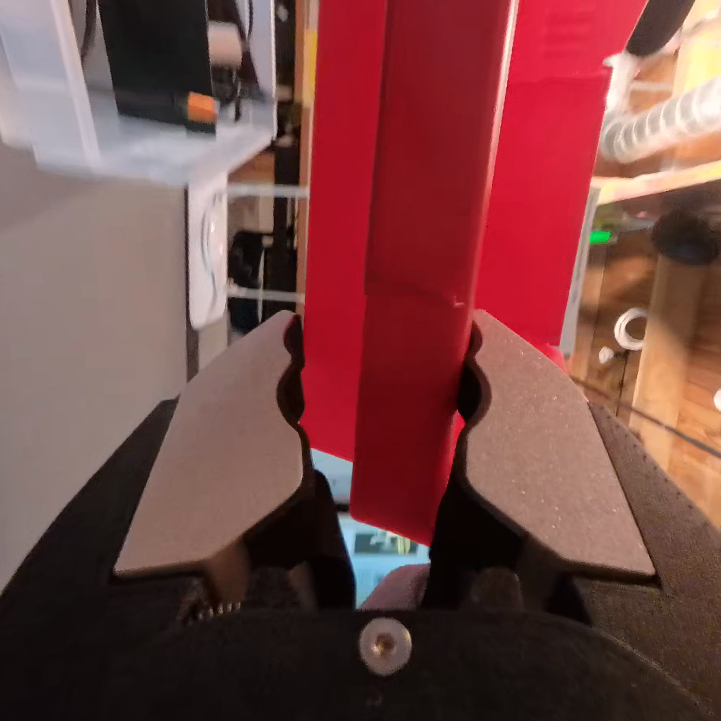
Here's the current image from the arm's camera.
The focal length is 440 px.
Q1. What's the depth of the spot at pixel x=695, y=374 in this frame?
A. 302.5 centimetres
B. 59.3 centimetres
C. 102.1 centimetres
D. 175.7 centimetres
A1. A

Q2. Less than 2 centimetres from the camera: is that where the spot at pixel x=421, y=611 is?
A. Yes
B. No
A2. B

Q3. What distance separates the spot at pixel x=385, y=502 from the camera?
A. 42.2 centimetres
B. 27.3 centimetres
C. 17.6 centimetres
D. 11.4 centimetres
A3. D

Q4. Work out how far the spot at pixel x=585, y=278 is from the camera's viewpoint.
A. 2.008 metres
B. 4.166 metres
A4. B

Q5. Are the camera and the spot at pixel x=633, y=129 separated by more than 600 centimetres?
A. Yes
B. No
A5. B

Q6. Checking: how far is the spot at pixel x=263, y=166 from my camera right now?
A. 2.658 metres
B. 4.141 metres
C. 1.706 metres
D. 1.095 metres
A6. A

